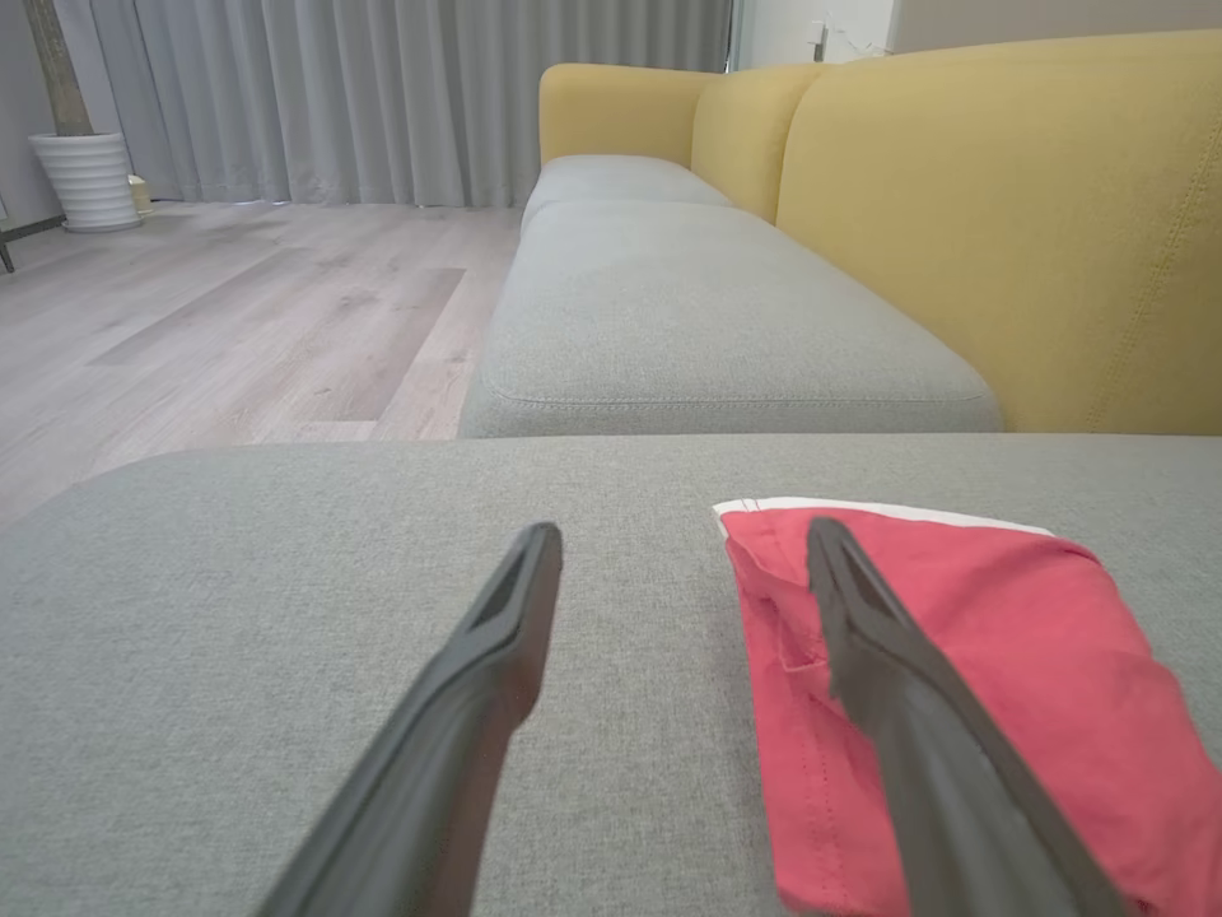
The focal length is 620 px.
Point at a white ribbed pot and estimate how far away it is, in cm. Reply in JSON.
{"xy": [83, 161], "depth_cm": 236.0}
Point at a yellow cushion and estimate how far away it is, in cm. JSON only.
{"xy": [1123, 201], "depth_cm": 55.9}
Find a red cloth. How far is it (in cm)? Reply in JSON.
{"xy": [1011, 596], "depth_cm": 22.1}
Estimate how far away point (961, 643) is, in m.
0.207
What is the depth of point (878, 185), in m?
1.015
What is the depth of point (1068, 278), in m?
0.621
